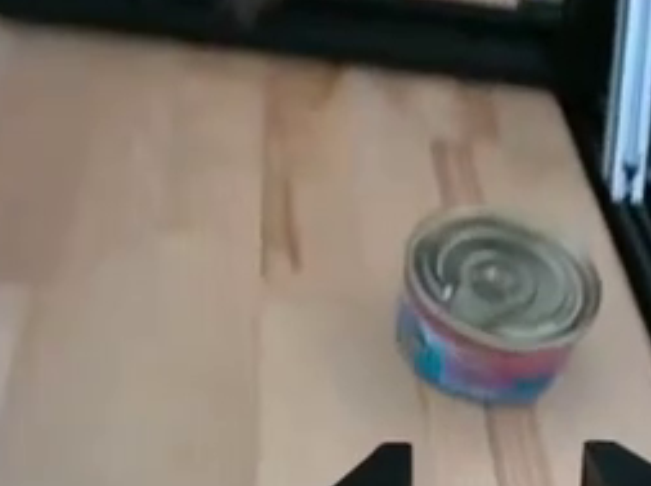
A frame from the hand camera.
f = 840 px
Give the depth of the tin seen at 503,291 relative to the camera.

0.344 m

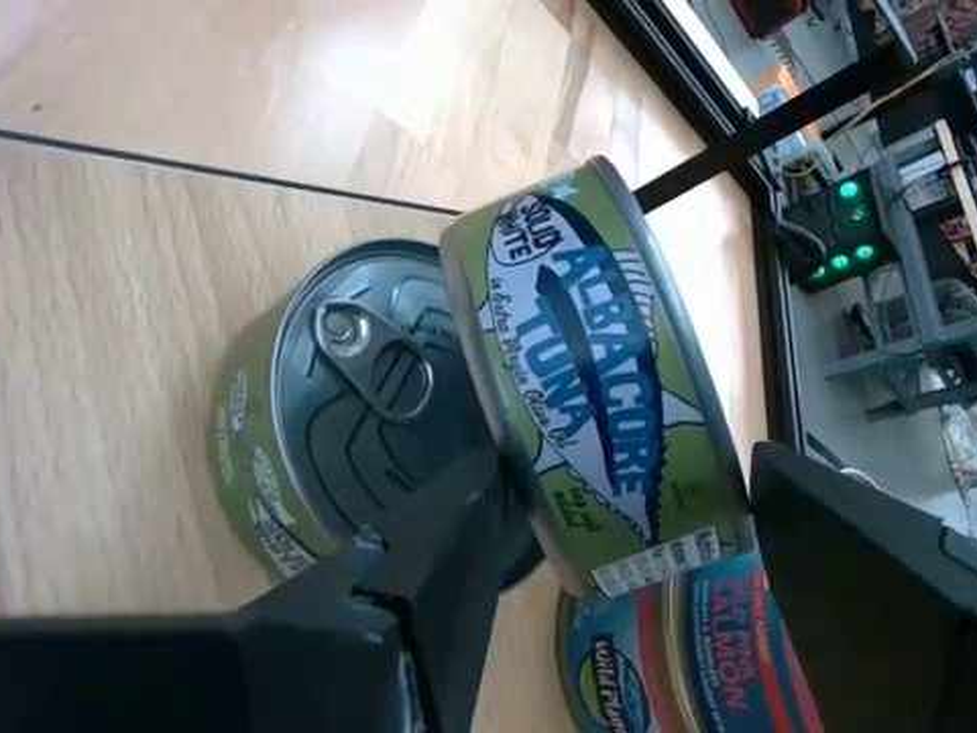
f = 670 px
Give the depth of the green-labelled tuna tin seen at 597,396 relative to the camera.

0.098 m

